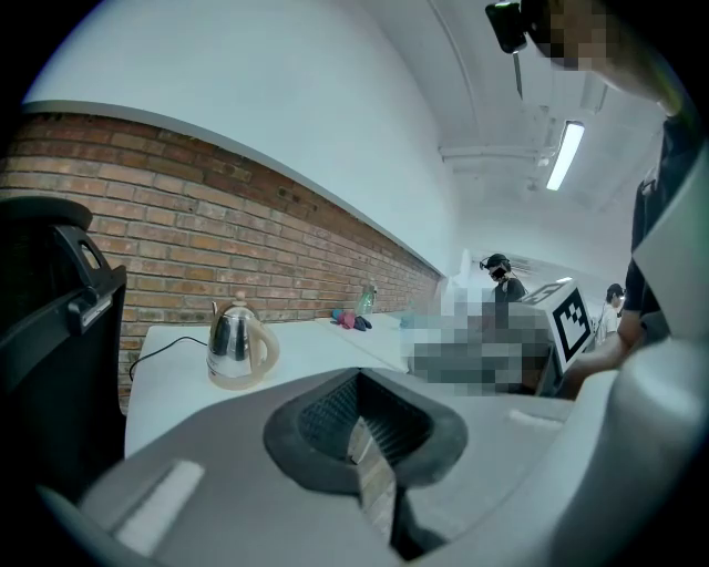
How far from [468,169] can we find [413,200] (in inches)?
73.69

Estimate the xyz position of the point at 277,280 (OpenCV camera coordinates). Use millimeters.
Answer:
(-394, -10, 764)

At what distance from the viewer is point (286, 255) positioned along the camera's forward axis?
0.77m

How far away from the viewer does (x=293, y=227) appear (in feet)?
2.51

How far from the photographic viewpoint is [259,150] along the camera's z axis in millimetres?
442

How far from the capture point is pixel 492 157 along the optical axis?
4.606ft

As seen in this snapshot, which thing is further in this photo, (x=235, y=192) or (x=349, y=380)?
(x=235, y=192)

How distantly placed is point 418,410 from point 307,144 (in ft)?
2.77

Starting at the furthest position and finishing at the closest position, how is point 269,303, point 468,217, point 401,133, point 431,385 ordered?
point 468,217 → point 401,133 → point 269,303 → point 431,385

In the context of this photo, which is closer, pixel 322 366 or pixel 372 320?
pixel 322 366

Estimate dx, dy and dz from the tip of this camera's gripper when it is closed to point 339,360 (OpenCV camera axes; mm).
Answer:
(-84, 256, 516)

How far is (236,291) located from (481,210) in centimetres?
399.5

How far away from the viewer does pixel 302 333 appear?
0.77 m

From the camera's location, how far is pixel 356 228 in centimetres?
110.1

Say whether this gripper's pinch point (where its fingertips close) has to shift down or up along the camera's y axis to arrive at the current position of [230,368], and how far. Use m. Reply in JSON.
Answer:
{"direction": "down", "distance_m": 0.156}

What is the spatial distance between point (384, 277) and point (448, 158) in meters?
1.88

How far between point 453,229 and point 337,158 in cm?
281.8

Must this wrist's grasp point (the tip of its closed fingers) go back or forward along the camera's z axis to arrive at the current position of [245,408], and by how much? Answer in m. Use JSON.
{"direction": "back", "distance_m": 0.057}

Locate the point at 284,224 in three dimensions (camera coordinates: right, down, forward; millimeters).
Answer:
(-351, -277, 727)

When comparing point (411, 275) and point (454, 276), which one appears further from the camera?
point (454, 276)

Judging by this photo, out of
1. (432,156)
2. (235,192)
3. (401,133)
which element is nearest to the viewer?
(235,192)

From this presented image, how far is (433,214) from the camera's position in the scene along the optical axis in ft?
5.91

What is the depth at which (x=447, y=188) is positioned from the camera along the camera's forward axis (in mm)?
2073

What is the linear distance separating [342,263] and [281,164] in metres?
0.67

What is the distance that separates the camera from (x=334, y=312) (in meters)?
1.06

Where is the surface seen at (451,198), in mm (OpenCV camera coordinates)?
(1500, -1365, 2341)

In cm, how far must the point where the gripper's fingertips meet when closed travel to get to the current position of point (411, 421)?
5.2
